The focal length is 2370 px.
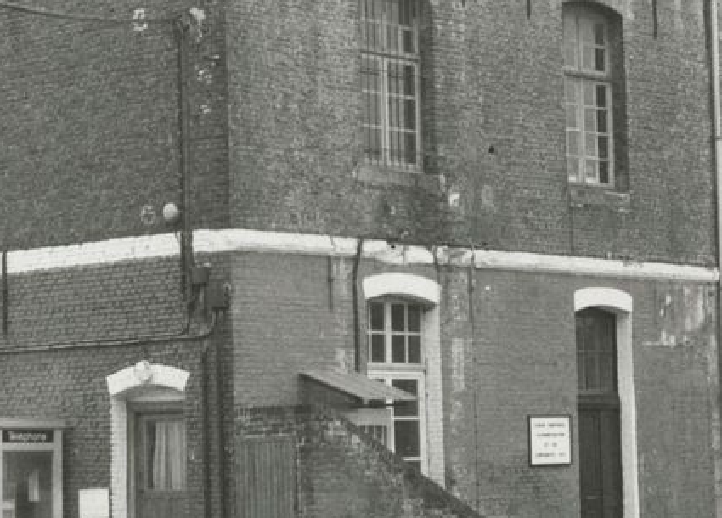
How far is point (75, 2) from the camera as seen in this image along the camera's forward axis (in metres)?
22.3

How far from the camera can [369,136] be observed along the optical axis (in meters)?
22.9

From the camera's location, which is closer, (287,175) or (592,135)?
(287,175)

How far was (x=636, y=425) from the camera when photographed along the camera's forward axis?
2524 centimetres

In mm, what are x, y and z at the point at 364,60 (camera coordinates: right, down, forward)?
(32, -1926, 22877)

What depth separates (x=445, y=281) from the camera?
23.1 meters

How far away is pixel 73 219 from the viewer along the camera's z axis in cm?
2221

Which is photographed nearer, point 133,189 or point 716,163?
point 133,189

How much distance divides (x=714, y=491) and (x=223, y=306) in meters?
7.71

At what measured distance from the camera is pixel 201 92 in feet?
69.8

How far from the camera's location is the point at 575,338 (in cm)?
2463

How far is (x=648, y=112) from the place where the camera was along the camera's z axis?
25.8 metres

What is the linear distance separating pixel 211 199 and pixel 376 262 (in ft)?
6.72

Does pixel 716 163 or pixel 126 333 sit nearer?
pixel 126 333

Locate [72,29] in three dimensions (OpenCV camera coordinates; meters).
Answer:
(-2.73, -2.17, 22.40)

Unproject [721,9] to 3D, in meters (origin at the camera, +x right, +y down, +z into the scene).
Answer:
(4.14, -2.87, 26.99)

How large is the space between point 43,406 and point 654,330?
6996 millimetres

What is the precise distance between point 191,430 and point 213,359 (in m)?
0.69

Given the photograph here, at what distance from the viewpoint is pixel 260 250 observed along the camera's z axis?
69.6 ft

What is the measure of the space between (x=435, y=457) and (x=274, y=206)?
3.15 m

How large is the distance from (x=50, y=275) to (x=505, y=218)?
466 cm
